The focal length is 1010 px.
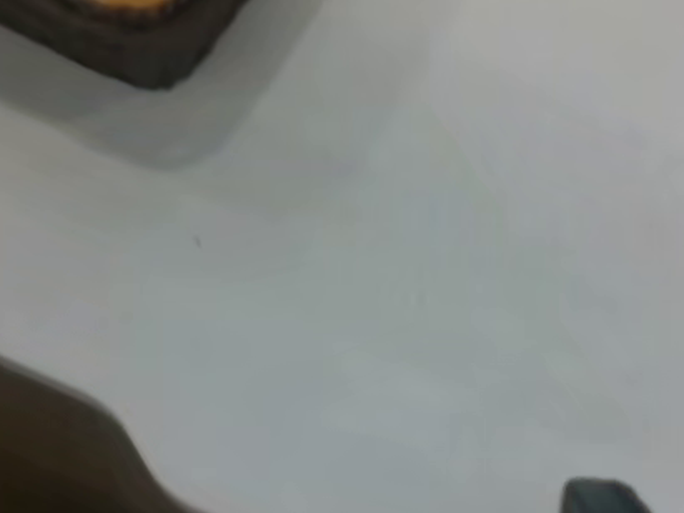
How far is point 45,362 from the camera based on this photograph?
0.431 m

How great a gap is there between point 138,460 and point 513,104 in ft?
0.812

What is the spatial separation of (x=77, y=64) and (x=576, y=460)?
11.76 inches

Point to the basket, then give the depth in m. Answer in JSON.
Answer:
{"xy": [173, 44], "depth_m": 0.427}

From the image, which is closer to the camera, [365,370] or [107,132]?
[365,370]

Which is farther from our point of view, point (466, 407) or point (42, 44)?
point (42, 44)

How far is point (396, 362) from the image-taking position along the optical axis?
1.450 feet

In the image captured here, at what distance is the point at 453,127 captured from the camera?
19.52 inches

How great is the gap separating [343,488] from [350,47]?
223 mm

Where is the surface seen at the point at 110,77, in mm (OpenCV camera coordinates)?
(-112, -87, 494)

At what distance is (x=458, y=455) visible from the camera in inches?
16.76

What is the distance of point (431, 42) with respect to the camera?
51.7 centimetres

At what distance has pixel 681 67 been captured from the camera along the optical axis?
519 mm

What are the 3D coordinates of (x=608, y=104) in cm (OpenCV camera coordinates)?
(13.0, -7.5, 50.7)

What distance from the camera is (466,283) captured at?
1.511 ft

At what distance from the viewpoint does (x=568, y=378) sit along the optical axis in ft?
1.456

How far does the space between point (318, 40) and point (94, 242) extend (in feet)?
0.503

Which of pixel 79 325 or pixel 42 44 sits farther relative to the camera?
pixel 42 44
